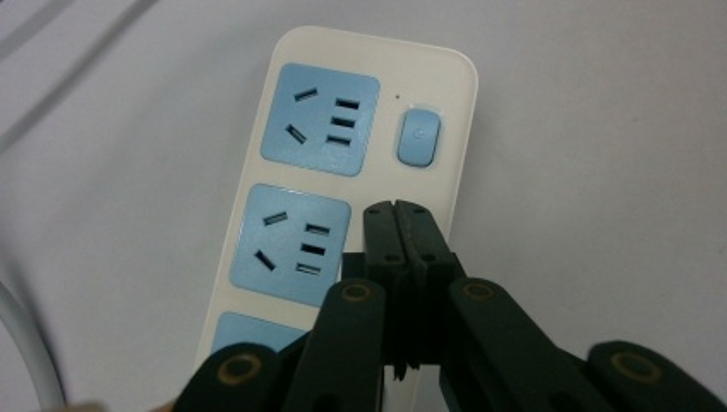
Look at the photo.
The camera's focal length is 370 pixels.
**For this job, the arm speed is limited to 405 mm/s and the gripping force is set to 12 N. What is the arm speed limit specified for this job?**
The arm speed limit is 405 mm/s.

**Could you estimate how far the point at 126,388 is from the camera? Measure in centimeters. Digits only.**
15.1

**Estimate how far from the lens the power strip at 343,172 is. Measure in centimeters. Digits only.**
12.7

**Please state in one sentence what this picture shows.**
The picture shows a black gripper positioned over a white power strip with blue socket panels on a pale surface.

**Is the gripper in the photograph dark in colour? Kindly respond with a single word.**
Yes

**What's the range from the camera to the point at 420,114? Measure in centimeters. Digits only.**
12.7

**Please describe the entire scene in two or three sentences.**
A white power strip with light blue socket panels and a blue switch lies on a plain, pale surface. The dark jaws of a gripper extend from the bottom of the view and cover part of the strip. A pale cable curves along the left side, and soft shadows fall across the surface.

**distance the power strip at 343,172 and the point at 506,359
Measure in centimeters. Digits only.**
8.5

